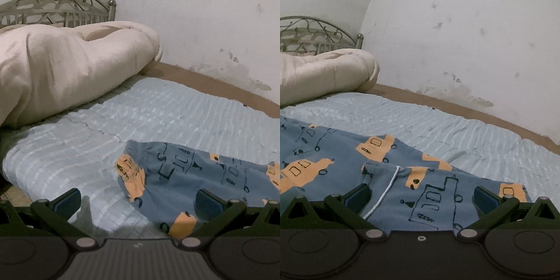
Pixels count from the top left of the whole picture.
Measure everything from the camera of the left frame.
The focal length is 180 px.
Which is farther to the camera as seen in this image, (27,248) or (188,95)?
(188,95)

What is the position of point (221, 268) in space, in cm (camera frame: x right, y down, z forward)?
(2.5, 3.9, 4.0)

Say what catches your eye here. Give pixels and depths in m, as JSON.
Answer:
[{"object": "pale blue ribbed bedspread", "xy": [137, 115], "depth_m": 0.387}, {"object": "pants", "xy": [185, 180], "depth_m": 0.194}]

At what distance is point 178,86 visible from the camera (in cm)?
62.3

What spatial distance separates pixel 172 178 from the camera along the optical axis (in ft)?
0.63

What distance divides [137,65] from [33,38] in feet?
1.33

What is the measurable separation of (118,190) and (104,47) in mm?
393

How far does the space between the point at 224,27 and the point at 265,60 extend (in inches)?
15.72

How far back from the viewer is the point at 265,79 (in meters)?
1.08

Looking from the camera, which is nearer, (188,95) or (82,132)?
(82,132)

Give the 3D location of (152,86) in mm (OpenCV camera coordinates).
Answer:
(43, -175, 576)

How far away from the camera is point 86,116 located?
0.35 meters

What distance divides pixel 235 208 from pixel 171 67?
54.98 inches

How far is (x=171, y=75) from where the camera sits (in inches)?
41.14

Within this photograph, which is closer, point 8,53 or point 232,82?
point 8,53

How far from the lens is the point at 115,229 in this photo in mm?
140

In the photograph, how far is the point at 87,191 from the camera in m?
0.17

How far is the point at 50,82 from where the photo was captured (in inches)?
11.24
